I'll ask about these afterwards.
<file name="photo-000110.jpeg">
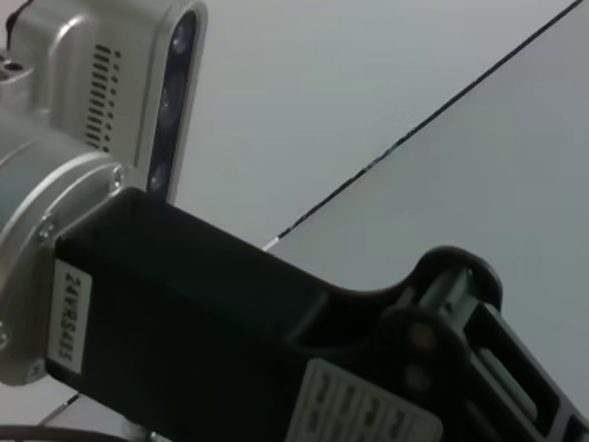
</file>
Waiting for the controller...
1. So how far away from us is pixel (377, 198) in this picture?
Approximately 91.3 cm.
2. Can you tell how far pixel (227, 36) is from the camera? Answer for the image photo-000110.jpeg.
Approximately 82.3 cm.
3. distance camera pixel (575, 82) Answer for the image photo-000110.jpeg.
Approximately 92.6 cm.
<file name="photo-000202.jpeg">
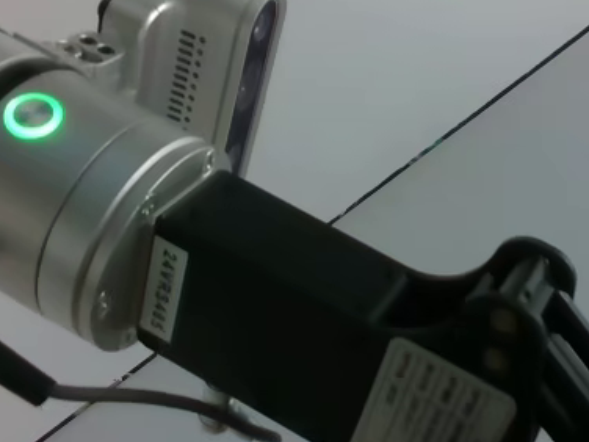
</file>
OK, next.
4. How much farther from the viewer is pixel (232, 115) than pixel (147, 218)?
Approximately 6.1 cm.
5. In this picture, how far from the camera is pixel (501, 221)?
Approximately 82.8 cm.
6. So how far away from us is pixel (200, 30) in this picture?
Approximately 24.2 cm.
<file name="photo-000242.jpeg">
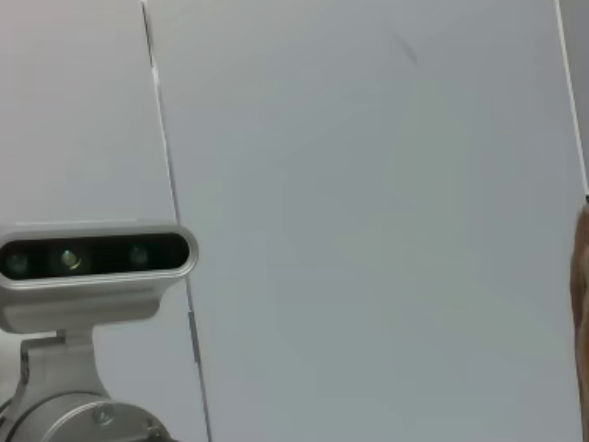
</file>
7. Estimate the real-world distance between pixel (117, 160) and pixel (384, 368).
Approximately 32.9 cm.
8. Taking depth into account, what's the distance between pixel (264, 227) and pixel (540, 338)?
Approximately 31.7 cm.
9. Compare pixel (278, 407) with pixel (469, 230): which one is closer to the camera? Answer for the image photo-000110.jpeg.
Pixel (278, 407).
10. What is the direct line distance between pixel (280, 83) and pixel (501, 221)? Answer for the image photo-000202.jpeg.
Approximately 23.1 cm.
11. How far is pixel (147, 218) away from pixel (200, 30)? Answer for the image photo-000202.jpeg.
Approximately 6.8 cm.
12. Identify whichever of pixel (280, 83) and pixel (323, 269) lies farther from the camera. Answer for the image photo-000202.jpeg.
Pixel (280, 83).
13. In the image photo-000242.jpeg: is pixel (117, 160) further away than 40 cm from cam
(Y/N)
Y.
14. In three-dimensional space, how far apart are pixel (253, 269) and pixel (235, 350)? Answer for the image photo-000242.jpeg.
Approximately 8.0 cm.
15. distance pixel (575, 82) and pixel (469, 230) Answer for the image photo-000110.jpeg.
Approximately 21.9 cm.
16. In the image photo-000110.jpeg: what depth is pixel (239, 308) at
Approximately 19.0 cm.
